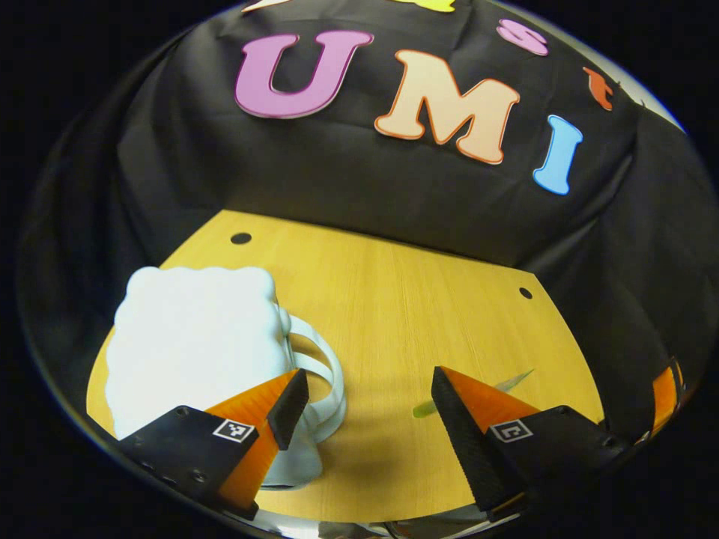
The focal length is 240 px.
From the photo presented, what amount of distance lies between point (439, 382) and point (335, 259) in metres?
0.461

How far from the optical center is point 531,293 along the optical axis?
631 mm

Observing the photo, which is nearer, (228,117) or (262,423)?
(262,423)

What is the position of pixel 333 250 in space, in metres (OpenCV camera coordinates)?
(-0.064, -0.054, 0.588)

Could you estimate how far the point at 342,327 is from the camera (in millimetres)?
405

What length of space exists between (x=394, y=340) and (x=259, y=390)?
1.061 ft

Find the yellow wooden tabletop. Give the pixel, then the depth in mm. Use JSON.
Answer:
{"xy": [387, 300], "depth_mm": 483}

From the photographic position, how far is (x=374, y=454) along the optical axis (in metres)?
0.229

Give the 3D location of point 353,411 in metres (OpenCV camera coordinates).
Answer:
(-0.010, 0.226, 0.282)

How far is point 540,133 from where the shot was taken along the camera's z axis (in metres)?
0.405

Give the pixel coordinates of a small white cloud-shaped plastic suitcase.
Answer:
(192, 337)

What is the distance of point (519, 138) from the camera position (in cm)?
43.3

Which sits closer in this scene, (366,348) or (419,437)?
(419,437)

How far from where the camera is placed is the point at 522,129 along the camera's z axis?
1.354 ft

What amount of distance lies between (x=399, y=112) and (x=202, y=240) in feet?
1.934

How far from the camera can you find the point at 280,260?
519mm

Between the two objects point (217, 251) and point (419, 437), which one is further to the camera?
point (217, 251)

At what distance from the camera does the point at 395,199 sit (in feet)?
1.949

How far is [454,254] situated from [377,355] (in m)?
0.475
